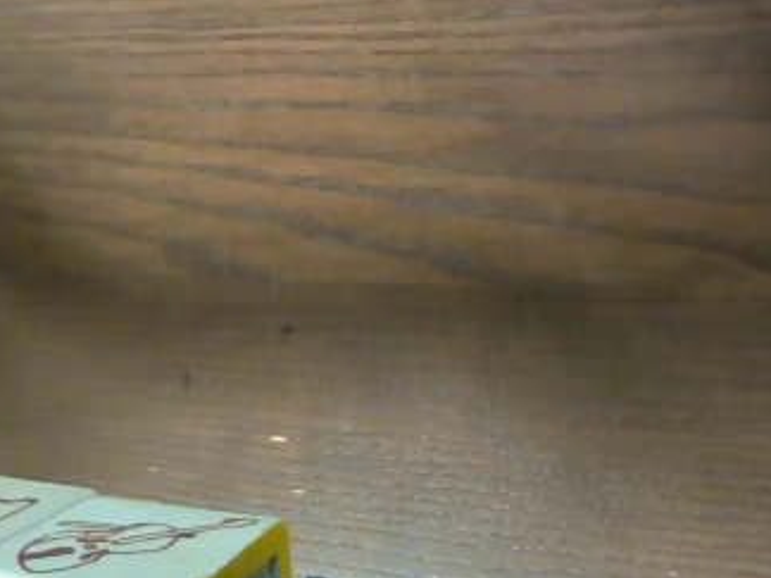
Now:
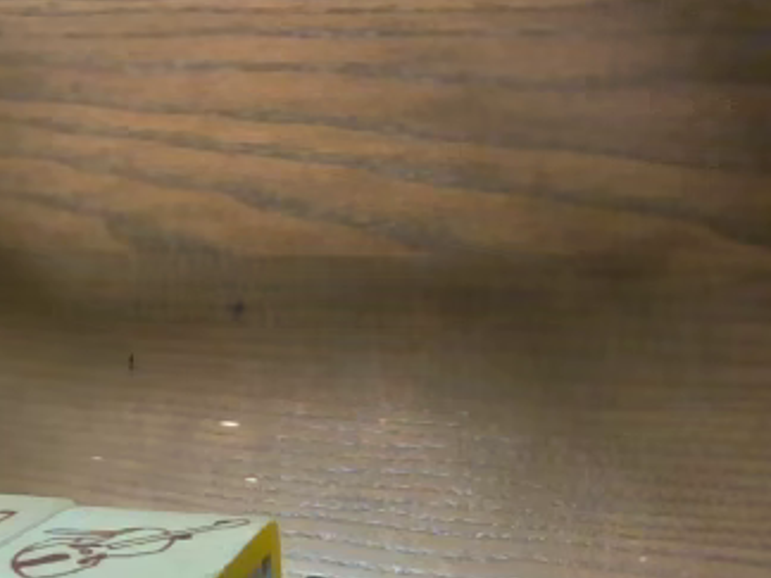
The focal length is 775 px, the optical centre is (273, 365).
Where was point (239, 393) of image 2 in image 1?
[288, 410]
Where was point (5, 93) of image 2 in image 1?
[73, 129]
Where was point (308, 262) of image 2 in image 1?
[353, 288]
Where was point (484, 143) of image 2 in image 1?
[521, 177]
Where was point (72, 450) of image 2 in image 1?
[129, 461]
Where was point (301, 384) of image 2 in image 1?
[345, 401]
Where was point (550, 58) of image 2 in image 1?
[585, 97]
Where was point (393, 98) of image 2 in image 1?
[435, 134]
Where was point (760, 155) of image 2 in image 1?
out of view
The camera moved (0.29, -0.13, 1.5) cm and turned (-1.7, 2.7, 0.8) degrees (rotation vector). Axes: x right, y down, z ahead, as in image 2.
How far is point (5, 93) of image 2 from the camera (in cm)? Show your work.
In image 1: (73, 129)
Lens distortion: small
Without the rotation = (73, 129) rotated by (1.7, -2.7, -0.8) degrees = (28, 103)
Disparity in x = 28 - 5 = 23 px
Pixels from centre = 28 - 273 = -245 px
Depth = (focal length * move right - pixels from centre * move ahead) / disparity = (775 * 0.29 - (-245) * 1.5) / 23 = (224.75 - (-367.5)) / 23 = 592.25 / 23 = 25.8 cm
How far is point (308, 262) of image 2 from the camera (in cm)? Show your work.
In image 1: (353, 288)
Lens distortion: small
Without the rotation = (353, 288) rotated by (1.7, -2.7, -0.8) degrees = (315, 264)
Disparity in x = 315 - 308 = 7 px, too small to triangulate
Depth: about 23.1 cm
